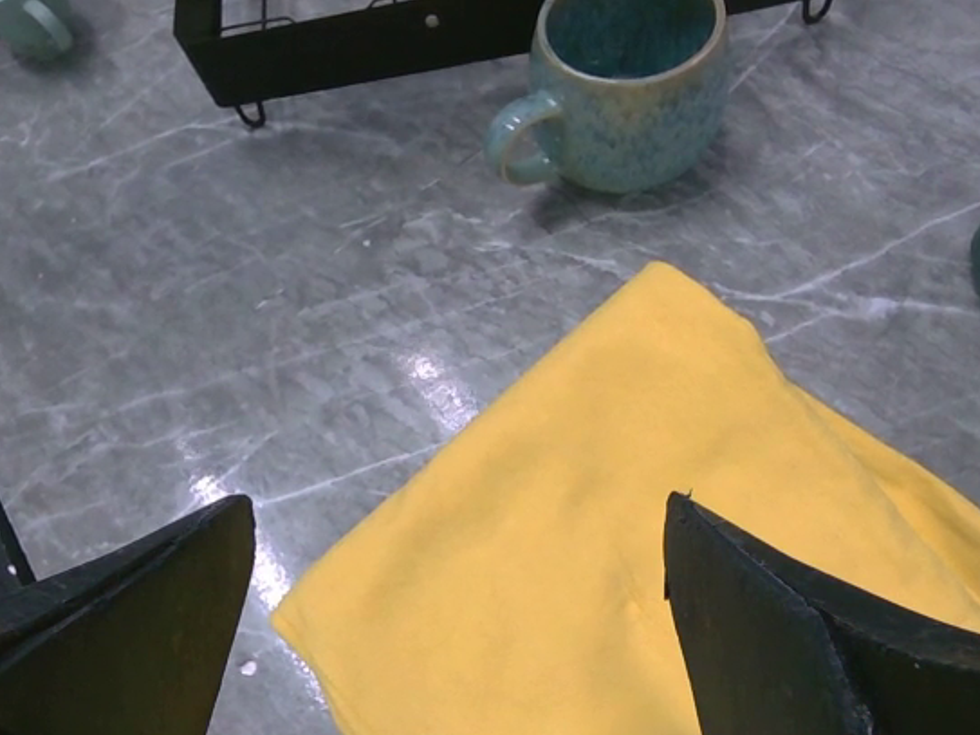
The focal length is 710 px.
Question: Gripper needs to go left or right to reach the blue-green mug? Tell me briefly.
Answer: Right, that's it.

Question: Measured only along the gripper's pointing direction, how far away from the fingertips is the blue-green mug in inches? Tell me briefly.
Answer: About 10.0 inches, forward only.

